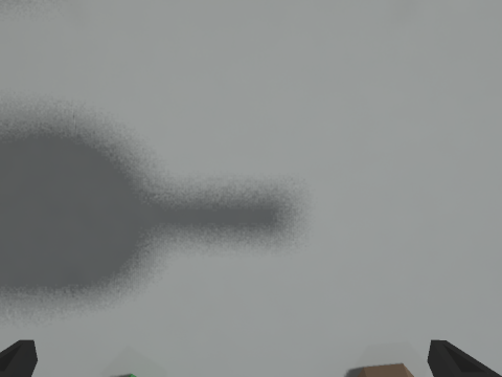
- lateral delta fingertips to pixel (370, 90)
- right: 4.1 cm
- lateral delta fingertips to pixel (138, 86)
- left: 2.8 cm
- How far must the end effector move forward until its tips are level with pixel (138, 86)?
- around 6.8 cm
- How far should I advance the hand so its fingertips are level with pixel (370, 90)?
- around 6.7 cm
